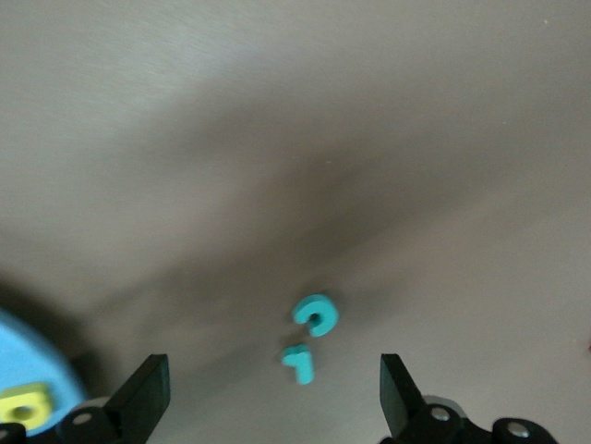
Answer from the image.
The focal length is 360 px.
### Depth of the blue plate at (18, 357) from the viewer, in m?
Roughly 0.188 m from the viewpoint.

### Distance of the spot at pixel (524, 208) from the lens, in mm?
It's about 219 mm away.

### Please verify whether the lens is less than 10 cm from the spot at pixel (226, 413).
no

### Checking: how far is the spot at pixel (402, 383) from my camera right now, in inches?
About 4.8 in from the camera.

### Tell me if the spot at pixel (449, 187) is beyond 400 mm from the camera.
no

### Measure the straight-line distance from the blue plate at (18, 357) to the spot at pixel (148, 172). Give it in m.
About 0.122 m.

